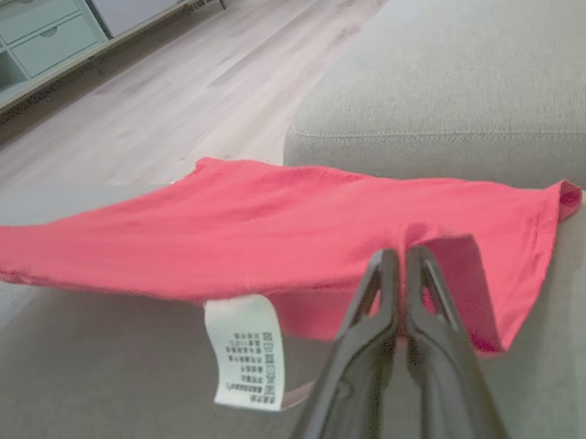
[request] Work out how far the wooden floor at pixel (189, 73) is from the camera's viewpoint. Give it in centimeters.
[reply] 215.6
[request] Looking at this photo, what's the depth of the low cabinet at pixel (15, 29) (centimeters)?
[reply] 207.6
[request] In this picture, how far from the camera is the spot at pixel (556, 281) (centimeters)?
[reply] 23.9
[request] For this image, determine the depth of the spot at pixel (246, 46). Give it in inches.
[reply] 88.4
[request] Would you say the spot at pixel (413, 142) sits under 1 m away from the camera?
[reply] yes
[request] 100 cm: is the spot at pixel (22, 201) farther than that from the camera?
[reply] no
